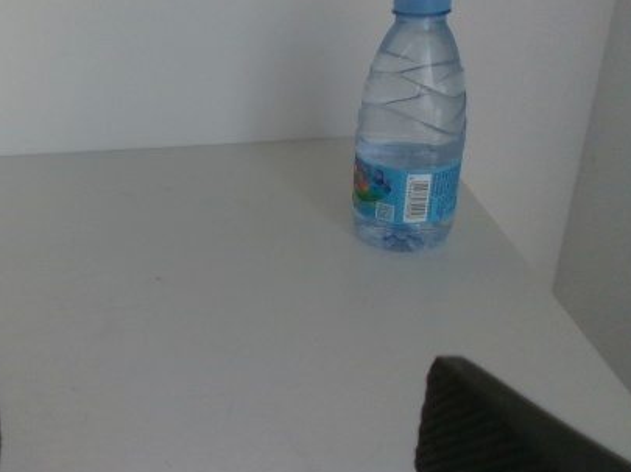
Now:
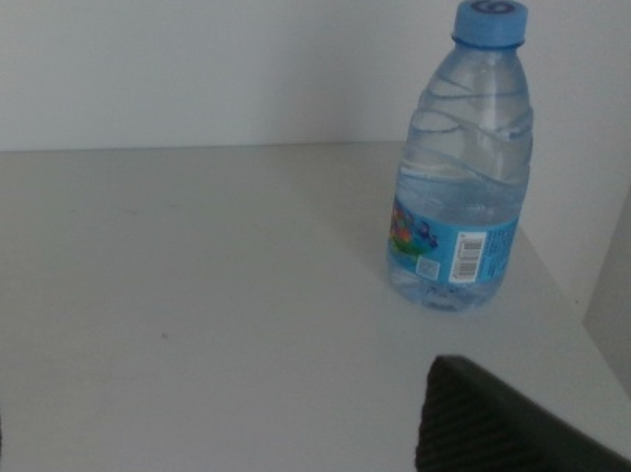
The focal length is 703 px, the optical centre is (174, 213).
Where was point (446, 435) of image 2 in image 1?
on the gripper
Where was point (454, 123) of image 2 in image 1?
[397, 83]
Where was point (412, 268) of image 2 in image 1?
[372, 214]
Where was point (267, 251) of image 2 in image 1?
[249, 218]
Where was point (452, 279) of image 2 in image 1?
[406, 219]
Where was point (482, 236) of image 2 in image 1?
[428, 177]
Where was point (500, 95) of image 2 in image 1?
[435, 55]
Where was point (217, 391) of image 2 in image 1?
[208, 316]
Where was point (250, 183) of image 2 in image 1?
[233, 170]
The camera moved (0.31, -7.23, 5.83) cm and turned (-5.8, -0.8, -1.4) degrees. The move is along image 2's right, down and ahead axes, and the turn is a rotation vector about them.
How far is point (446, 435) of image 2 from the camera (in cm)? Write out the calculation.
In image 1: it moves with the camera, so can't triangulate
Depth by eye: about 10.8 cm
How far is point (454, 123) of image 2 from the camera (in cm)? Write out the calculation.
In image 1: (397, 83)
Lens distortion: small
Without the rotation = (397, 83) rotated by (5.8, 0.8, 1.4) degrees = (417, 13)
Parallax in y = 13 - 123 = -110 px
Pixels from centre = 13 - 213 = -200 px
Depth = (focal length * move down - pixels from centre * move ahead) / parallax = (703 * (-7.23) - (-200) * 5.83) / (-110) = (-5082.69 - (-1166)) / (-110) = -3916.69 / (-110) = 35.6 cm
